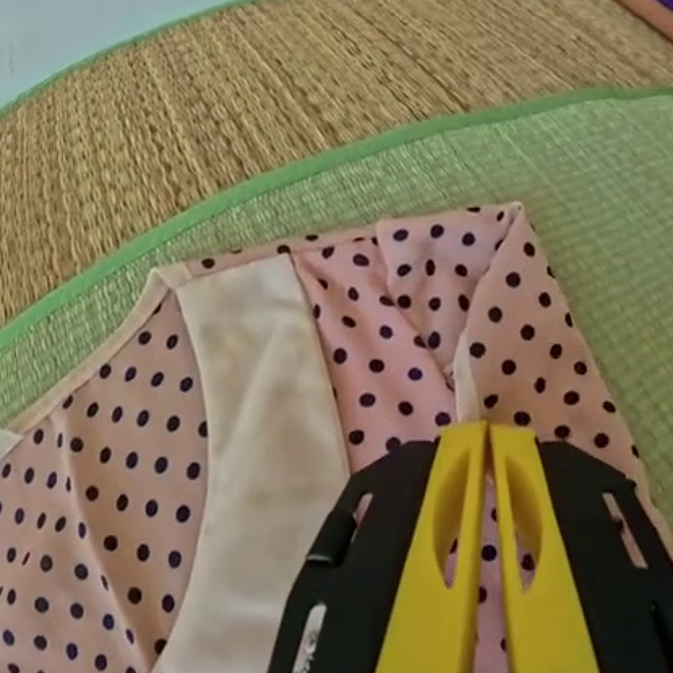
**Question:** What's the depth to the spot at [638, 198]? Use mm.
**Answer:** It's about 273 millimetres away.

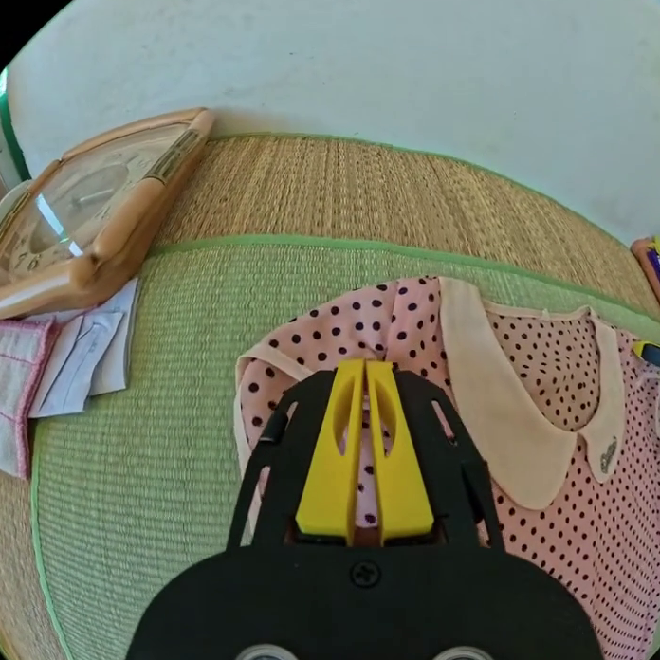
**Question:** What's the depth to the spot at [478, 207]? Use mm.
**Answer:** It's about 386 millimetres away.

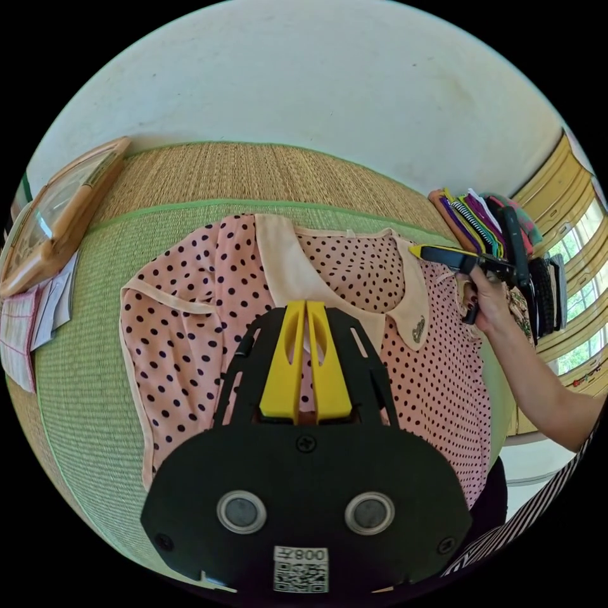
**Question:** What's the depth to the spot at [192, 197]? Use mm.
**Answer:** It's about 231 millimetres away.

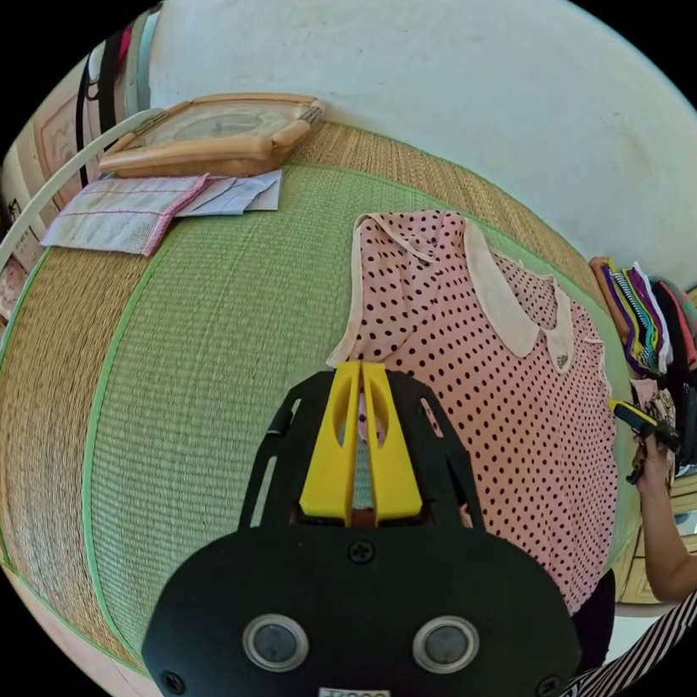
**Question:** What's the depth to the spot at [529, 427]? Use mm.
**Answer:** It's about 262 millimetres away.

